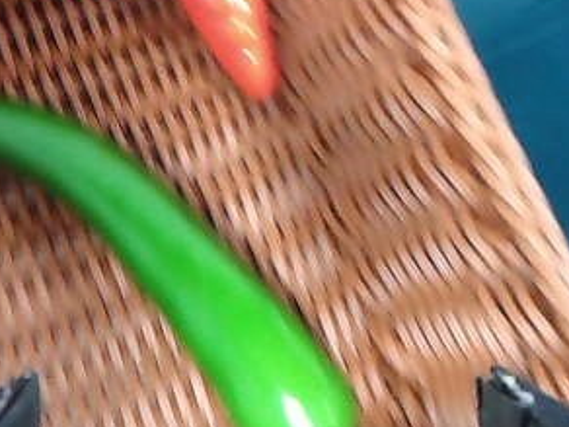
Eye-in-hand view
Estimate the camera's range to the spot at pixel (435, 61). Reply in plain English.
It's about 228 mm away.

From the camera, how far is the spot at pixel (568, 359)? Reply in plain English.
Roughly 219 mm.

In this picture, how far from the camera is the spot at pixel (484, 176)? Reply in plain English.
The spot at pixel (484, 176) sits about 224 mm away.

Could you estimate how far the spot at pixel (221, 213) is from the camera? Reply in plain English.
263 mm, roughly.

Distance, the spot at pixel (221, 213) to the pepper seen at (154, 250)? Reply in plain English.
About 40 mm apart.

